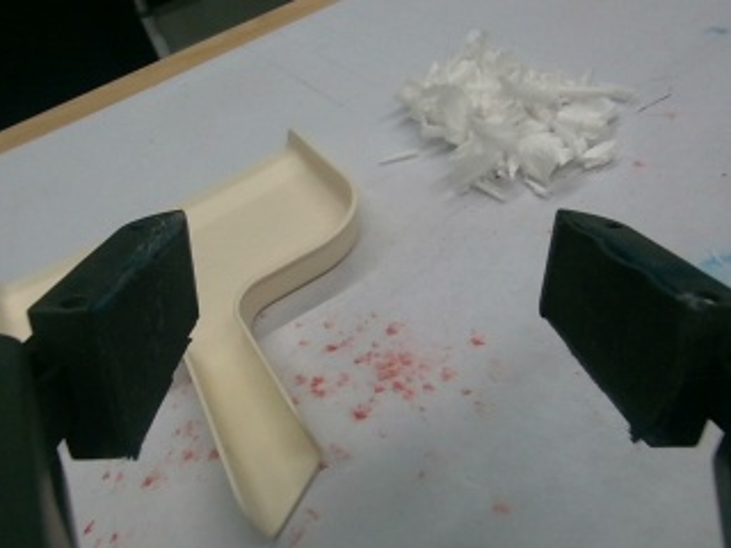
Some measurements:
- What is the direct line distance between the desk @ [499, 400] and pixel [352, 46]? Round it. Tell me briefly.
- 0.30 m
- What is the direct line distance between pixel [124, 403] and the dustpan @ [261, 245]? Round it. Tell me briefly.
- 0.17 m
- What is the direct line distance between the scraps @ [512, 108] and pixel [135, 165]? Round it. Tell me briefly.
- 0.23 m
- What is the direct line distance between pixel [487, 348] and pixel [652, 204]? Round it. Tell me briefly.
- 0.10 m
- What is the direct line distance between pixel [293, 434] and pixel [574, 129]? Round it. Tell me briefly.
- 0.21 m
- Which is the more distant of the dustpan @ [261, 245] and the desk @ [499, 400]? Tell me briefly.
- The dustpan is the farther one.
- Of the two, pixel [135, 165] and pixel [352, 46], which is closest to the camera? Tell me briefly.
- It's pixel [135, 165].
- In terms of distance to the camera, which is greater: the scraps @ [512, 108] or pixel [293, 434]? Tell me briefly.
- The scraps @ [512, 108] sits farther back.
